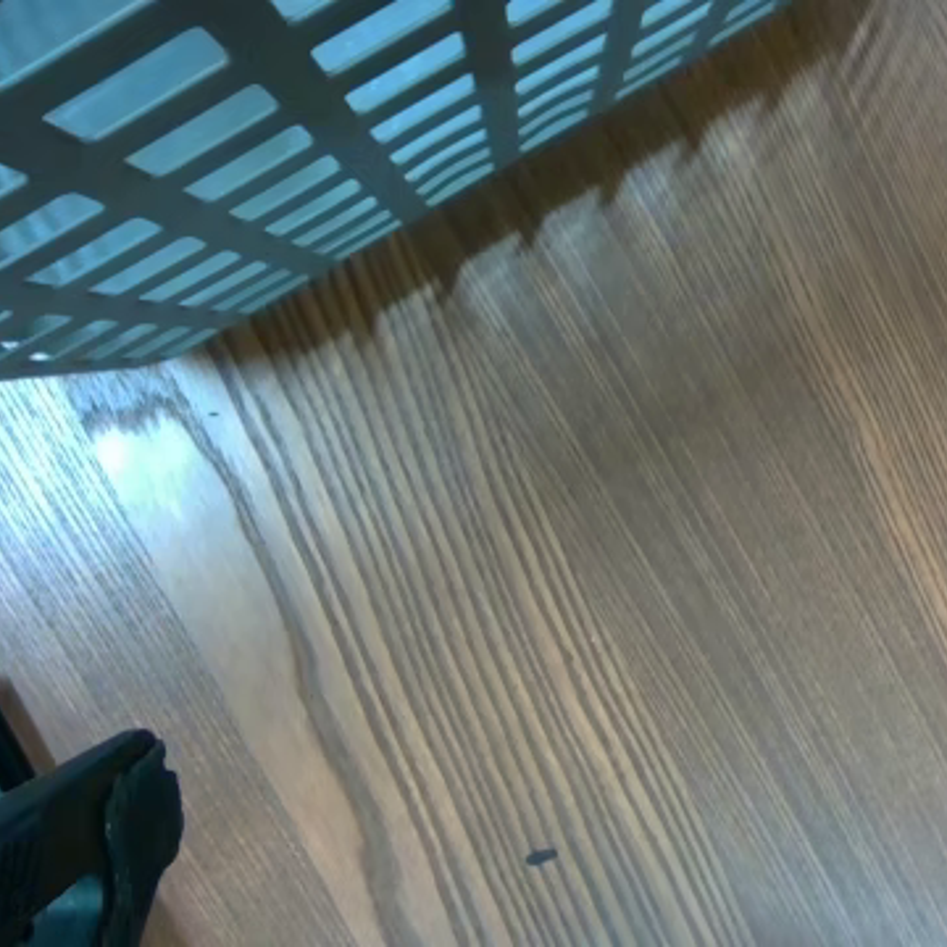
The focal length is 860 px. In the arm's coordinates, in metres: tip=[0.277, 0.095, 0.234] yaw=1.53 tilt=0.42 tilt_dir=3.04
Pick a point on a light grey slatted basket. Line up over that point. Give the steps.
Light grey slatted basket: at (72, 172)
Going straight down, the gripper lands at: (585, 540)
Offset right in the image ≈ -0.085 m
Offset up in the image ≈ 0.081 m
Image right, in the arm's axes = (cos(yaw), sin(yaw)) = (cos(1.53), sin(1.53)) = (0.041, 0.999)
Image up, in the arm's axes = (-sin(yaw), cos(yaw)) = (-0.999, 0.041)
Move = offset right × image right + offset up × image up = -0.085 × (0.041, 0.999) + 0.081 × (-0.999, 0.041) = (-0.084, -0.082) m
New position = tip + move = (0.277, 0.095) + (-0.084, -0.082) = (0.193, 0.013) m
Length of the move = √((-0.084)² + (-0.082)²) = 0.117 m
Lined up to begin with (within 0.02 m)? 0.117 ≥ 0.02, so no
